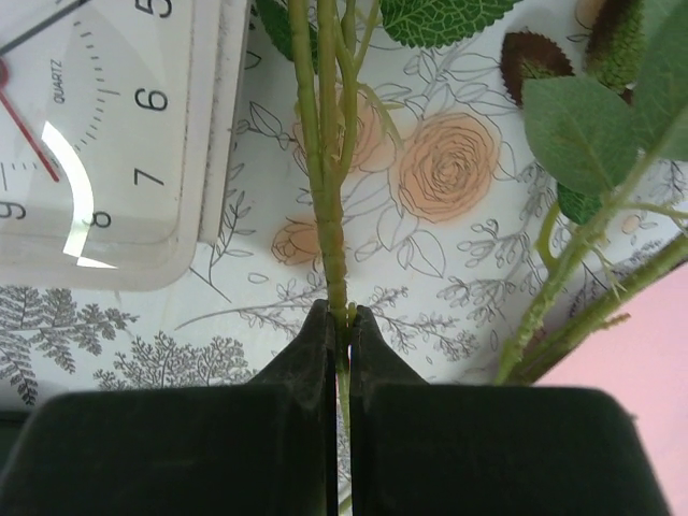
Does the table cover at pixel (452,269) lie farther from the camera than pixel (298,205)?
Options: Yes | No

Yes

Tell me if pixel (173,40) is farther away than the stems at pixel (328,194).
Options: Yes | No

No

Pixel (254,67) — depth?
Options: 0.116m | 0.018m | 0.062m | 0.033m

0.116m

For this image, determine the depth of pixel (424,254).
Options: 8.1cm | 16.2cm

16.2cm

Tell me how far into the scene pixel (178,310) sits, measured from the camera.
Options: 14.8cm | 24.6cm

14.8cm

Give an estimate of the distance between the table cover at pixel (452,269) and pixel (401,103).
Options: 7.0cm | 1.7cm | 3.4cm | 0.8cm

7.0cm

